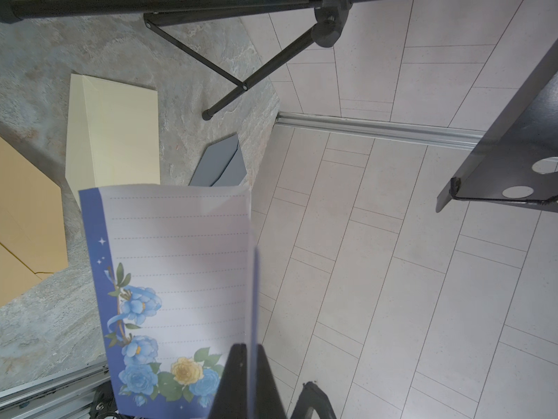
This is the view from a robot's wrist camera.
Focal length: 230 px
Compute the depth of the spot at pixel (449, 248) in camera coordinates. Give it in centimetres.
63.6 centimetres

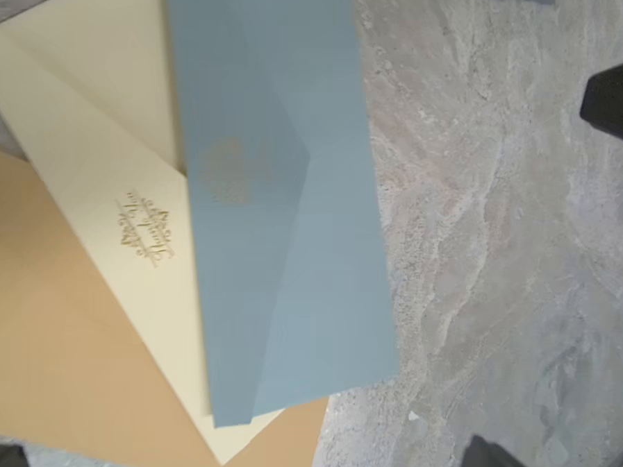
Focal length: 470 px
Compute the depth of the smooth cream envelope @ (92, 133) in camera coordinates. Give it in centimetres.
20.2 centimetres

